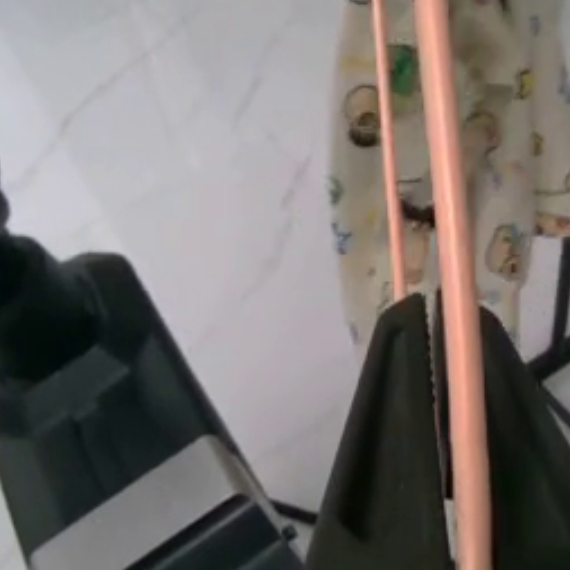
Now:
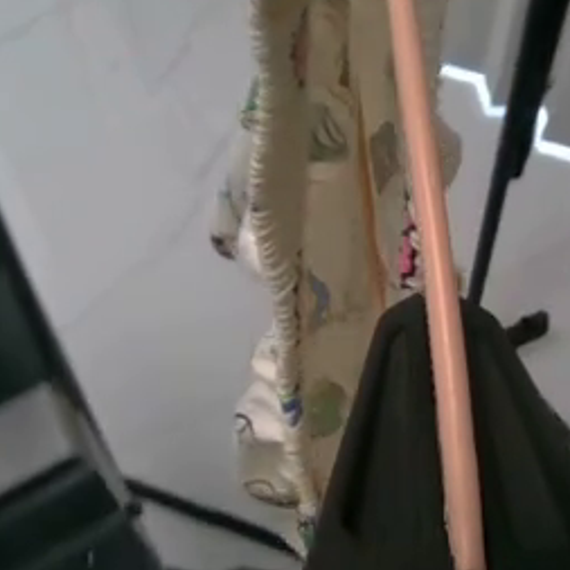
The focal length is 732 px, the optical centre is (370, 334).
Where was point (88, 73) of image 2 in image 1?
[172, 118]
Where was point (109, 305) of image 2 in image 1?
[217, 335]
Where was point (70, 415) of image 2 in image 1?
[227, 458]
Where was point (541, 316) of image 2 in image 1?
out of view
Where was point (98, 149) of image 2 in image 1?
[189, 189]
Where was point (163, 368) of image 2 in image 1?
[274, 389]
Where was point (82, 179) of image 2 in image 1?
[178, 219]
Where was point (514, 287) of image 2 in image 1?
out of view
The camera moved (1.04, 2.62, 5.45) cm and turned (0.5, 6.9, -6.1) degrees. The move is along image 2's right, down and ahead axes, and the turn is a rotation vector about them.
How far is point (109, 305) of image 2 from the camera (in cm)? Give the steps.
In image 1: (217, 335)
Lens distortion: small
Without the rotation = (217, 335) rotated by (-0.5, -6.9, 6.1) degrees = (123, 320)
Shift in y = 320 - 305 = 15 px
Pixels from centre = 320 - 334 = -14 px
Depth = (focal length * move down - pixels from centre * move ahead) / shift = (732 * 2.62 - (-14) * 5.45) / 15 = (1917.84 - (-76.3)) / 15 = 1994.14 / 15 = 132.9 cm
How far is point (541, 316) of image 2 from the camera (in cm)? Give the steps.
In image 1: out of view, so can't triangulate
Depth by eye ≈ 135.3 cm
